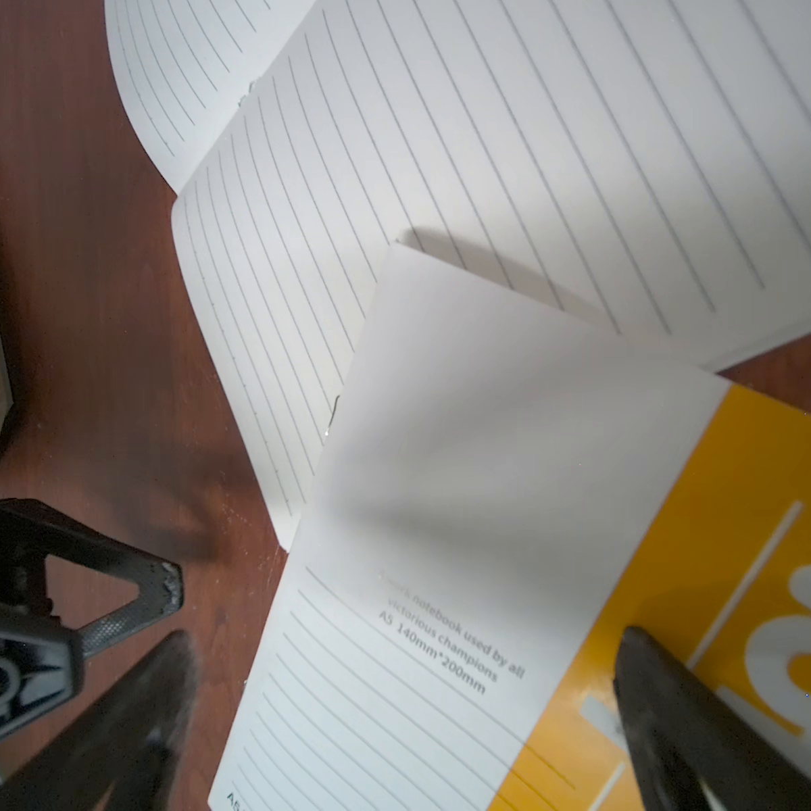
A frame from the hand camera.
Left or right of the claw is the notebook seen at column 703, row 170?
right
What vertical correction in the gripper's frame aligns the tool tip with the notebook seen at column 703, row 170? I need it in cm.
up: 8.6
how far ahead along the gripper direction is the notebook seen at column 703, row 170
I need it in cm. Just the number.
3.0
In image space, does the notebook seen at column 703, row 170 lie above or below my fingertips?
above
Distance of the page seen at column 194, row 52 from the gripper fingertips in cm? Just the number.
19.3
